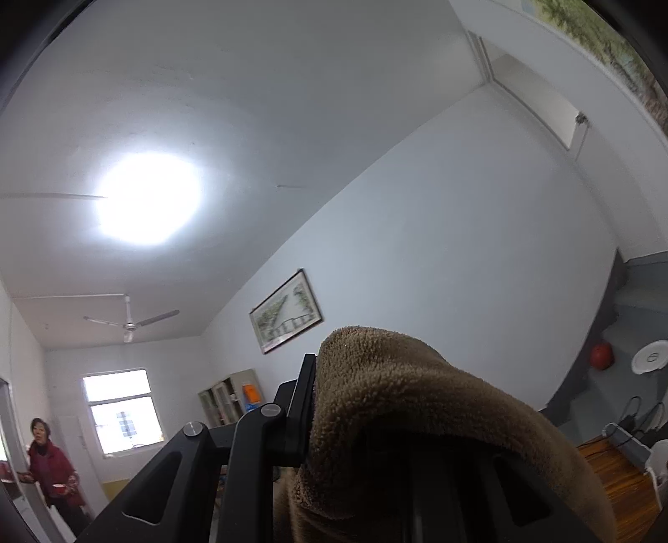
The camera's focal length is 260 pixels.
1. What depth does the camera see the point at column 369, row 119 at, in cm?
About 184.4 cm from the camera.
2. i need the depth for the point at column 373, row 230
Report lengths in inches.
About 93.4 in.
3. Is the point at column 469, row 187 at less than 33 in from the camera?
no
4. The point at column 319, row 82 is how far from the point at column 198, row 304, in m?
Approximately 3.386 m.
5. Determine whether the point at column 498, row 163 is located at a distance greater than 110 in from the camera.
no
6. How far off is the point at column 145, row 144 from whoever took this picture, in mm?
Roughly 1197 mm.
